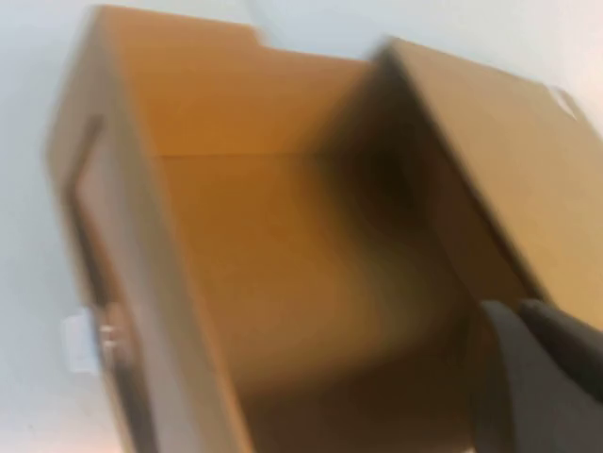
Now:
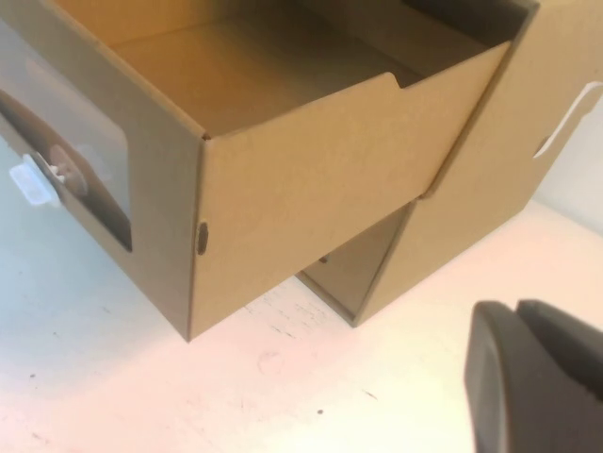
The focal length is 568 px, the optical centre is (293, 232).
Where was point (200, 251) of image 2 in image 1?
out of view
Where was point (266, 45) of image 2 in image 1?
[345, 205]
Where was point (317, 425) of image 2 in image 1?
out of view
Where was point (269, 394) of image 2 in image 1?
out of view
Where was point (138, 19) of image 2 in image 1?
[241, 143]
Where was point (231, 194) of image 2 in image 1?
out of view
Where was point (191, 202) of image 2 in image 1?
out of view
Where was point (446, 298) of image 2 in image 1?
out of view
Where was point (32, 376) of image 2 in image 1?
out of view
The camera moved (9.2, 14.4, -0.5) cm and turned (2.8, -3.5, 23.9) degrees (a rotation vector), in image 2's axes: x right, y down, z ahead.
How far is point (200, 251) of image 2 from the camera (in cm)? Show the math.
Same point in image 1: out of view, so can't triangulate
Estimated depth ≈ 24.3 cm
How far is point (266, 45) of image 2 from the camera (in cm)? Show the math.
Same point in image 1: (345, 205)
Lens distortion: small
Without the rotation = (345, 205) rotated by (-2.8, 3.5, -23.9) degrees = (369, 206)
Shift in y = 206 - 45 = 161 px
Pixels from centre = 206 - 232 = -26 px
Depth = (focal length * move down - pixels from centre * move ahead) / shift = (568 * 14.4 - (-26) * (-0.5)) / 161 = (8179.2 - 13) / 161 = 8166.2 / 161 = 50.7 cm
